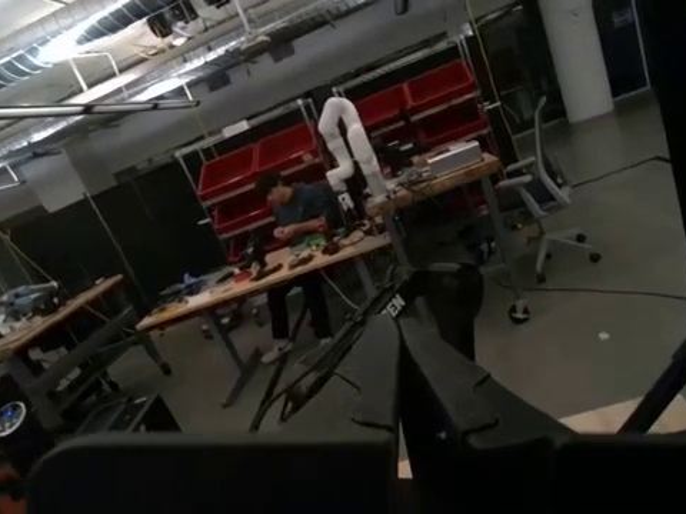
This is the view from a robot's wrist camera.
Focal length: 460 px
(1) How much larger is the depth of point <282, 83> than that of point <422, 177> in feet? Number only.
Solution: 8.2
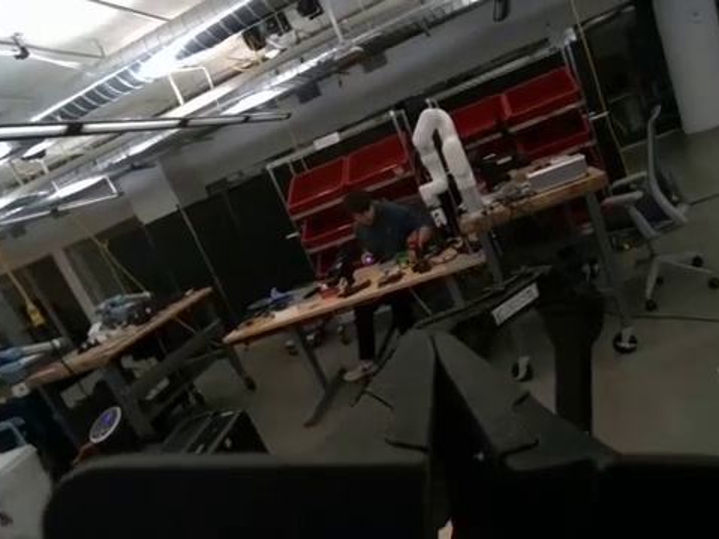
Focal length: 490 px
(2) How much larger is the depth of point <498, 95> than that of point <463, 385> in feet? Number only.
Solution: 11.6
